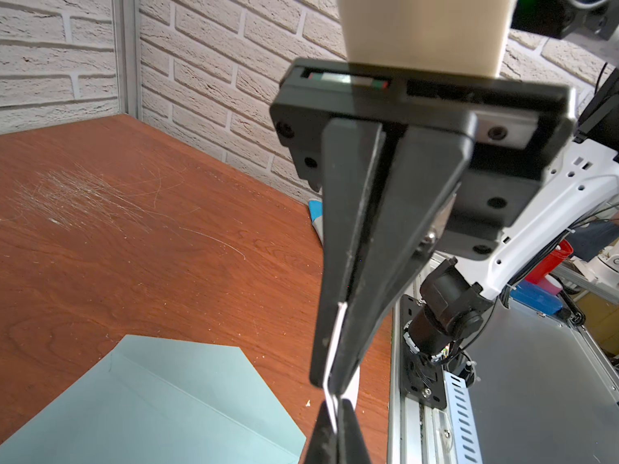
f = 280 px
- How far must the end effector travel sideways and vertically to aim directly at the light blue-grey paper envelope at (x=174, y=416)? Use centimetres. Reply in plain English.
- 15.7 centimeters left and 16.4 centimeters down to line up with the light blue-grey paper envelope at (x=174, y=416).
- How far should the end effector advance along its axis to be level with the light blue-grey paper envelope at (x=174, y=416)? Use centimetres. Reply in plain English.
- 11.5 centimeters or so.
